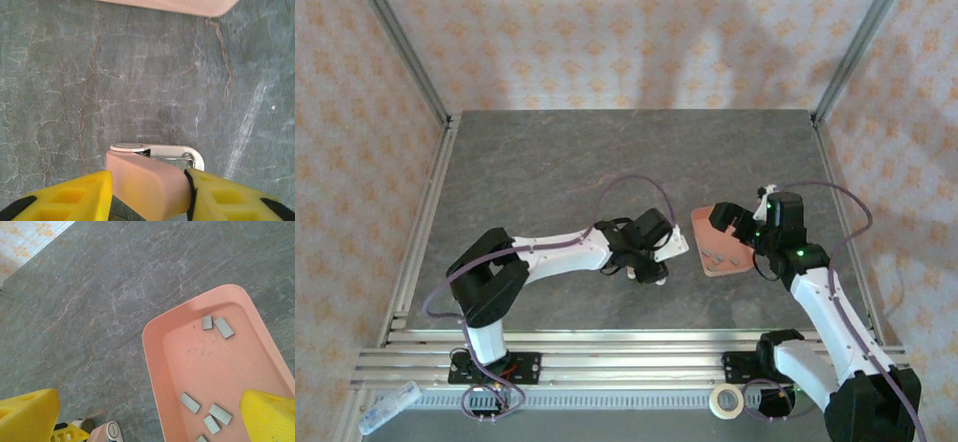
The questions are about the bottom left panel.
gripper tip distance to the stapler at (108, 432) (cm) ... 20.3
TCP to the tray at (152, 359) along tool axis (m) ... 0.122
